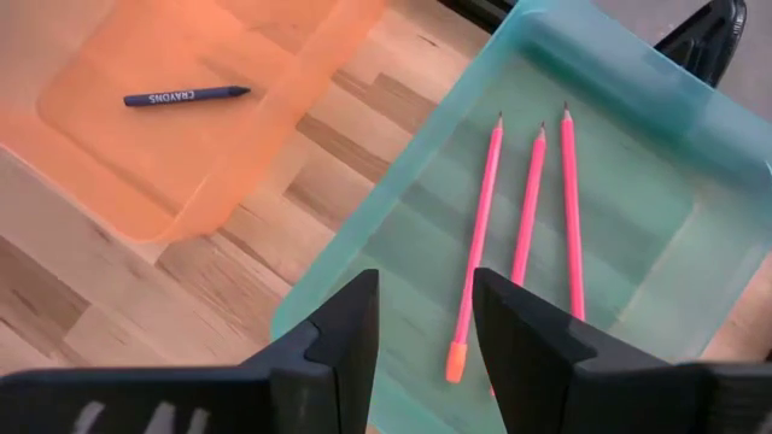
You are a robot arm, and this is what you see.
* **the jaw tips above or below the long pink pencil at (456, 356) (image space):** above
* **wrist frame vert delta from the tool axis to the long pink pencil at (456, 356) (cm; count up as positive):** -12
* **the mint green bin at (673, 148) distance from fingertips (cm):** 26
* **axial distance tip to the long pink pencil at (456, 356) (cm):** 11
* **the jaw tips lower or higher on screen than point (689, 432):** higher
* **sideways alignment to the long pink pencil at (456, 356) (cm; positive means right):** 3
